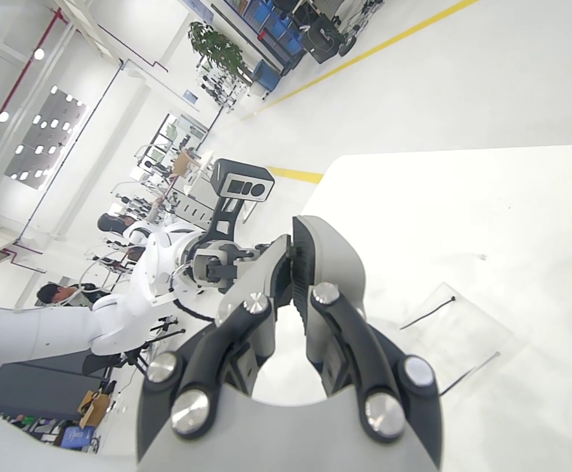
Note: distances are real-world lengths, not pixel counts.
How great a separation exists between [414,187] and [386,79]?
6.964 feet

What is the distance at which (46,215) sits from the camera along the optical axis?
19.251 feet

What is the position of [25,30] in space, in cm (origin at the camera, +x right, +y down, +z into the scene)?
(-487.7, -385.2, 477.5)

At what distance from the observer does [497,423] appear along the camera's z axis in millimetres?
267

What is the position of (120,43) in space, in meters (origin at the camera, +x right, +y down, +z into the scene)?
(-3.429, -4.003, 5.288)

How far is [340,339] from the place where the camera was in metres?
0.078

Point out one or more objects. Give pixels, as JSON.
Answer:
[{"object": "spare tie", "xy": [428, 314]}]

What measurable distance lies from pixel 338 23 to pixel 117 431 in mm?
6003

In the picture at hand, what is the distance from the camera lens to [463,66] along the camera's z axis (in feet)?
4.937

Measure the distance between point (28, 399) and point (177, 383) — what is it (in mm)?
5292

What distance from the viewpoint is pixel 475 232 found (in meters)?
0.374

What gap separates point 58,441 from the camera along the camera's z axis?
3449 millimetres

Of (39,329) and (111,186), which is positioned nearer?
(39,329)

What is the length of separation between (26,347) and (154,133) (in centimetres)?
671.2

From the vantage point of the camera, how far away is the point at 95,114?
5598mm

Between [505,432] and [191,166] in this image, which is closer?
[505,432]

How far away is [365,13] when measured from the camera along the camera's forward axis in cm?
316.6

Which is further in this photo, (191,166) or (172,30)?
(172,30)
